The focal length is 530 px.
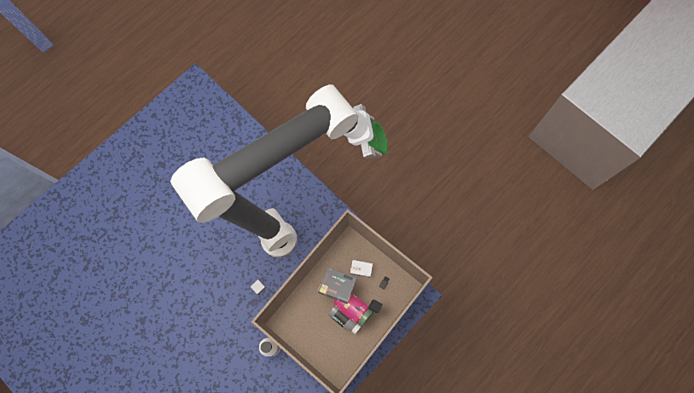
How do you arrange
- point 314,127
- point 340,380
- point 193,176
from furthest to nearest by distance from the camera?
point 340,380
point 314,127
point 193,176

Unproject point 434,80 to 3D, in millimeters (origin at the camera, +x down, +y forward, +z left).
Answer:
(-607, 2798, -458)

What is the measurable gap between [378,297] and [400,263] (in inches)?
4.82

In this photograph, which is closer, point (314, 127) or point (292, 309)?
point (314, 127)

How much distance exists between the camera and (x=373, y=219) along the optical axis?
2.601 m

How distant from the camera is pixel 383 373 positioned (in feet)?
7.890

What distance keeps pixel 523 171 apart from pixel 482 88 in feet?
1.605

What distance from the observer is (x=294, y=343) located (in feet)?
5.137

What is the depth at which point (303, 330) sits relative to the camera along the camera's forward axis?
5.168 ft

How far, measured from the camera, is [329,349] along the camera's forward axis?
155.8 cm

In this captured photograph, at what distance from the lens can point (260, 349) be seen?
1482mm

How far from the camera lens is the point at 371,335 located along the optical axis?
1566 millimetres

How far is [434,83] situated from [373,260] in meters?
1.458

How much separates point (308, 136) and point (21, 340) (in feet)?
3.736

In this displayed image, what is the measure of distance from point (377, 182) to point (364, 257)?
105.7 centimetres

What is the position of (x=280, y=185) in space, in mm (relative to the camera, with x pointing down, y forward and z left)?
(-35, 1703, 213)

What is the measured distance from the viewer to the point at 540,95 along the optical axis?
276.0cm

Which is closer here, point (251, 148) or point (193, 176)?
point (193, 176)

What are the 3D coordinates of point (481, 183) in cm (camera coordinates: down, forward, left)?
(-6.3, 263.8, -66.4)

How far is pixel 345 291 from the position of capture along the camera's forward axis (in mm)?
1487

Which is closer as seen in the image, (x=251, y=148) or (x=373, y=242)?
(x=251, y=148)

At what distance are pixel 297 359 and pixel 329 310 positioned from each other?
0.741ft

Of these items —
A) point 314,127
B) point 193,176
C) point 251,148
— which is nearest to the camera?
point 193,176
